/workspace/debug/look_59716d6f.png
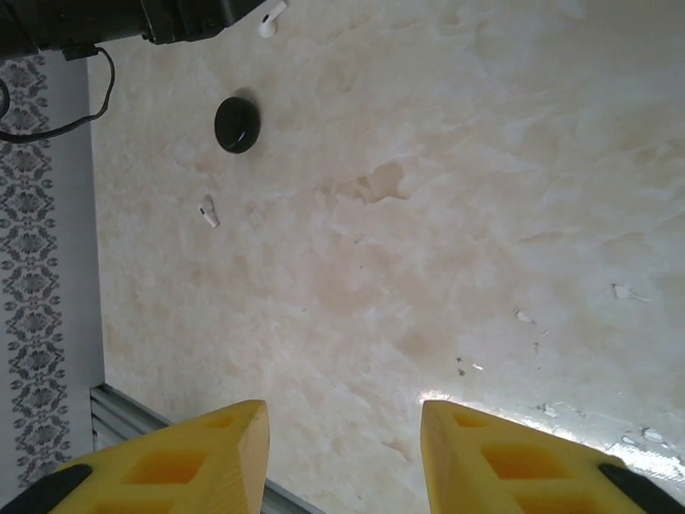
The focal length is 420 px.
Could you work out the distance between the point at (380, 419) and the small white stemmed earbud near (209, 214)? Roughly 25.6 cm.
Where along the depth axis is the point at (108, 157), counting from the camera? Roughly 58.0 cm.
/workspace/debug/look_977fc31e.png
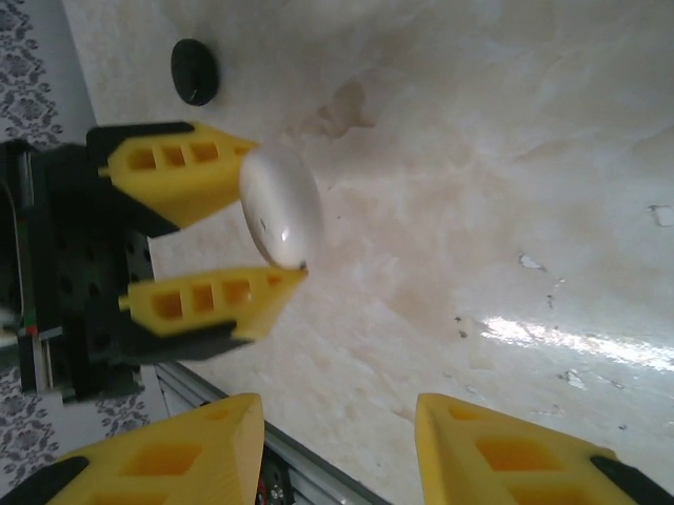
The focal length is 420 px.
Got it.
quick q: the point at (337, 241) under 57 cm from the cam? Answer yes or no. Yes.
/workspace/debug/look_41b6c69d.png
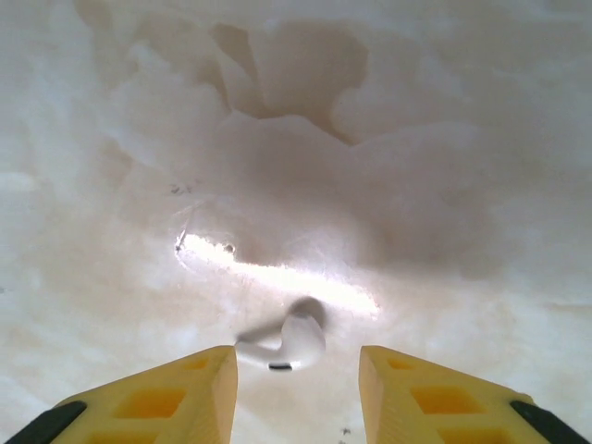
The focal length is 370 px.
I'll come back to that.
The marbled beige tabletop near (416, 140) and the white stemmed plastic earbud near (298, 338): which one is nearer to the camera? The marbled beige tabletop.
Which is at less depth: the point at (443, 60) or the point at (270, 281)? The point at (443, 60).
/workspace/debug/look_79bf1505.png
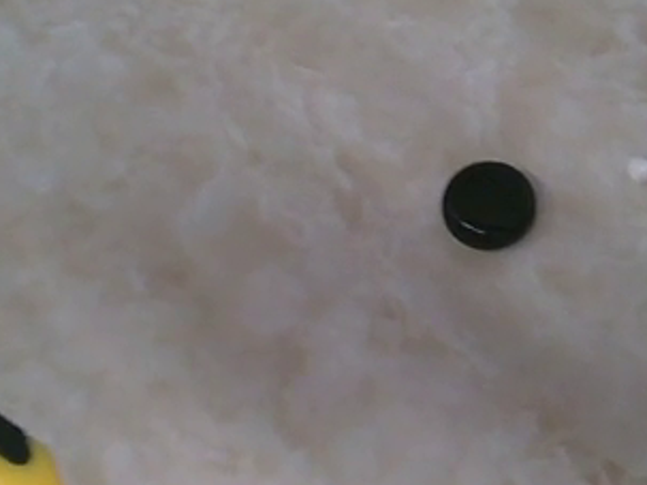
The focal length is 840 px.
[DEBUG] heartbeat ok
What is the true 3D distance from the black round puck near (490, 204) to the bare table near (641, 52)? Roughly 14.8 cm.
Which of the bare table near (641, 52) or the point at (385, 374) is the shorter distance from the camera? The point at (385, 374).
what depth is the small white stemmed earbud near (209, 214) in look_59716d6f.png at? Roughly 42.3 cm.
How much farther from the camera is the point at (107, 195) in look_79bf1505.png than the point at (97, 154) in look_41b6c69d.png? 37.2 cm.
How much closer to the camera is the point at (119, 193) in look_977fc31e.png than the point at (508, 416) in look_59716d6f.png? 9.5 cm.
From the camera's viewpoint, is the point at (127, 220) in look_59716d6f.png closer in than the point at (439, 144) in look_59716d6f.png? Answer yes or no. No.
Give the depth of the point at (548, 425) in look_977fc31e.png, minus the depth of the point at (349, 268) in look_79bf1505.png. -24.7 cm.
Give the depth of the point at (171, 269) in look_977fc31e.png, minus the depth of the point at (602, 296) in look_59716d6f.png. 31.0 cm.
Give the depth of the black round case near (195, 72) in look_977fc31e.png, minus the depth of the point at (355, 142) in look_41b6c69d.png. 21.2 cm.
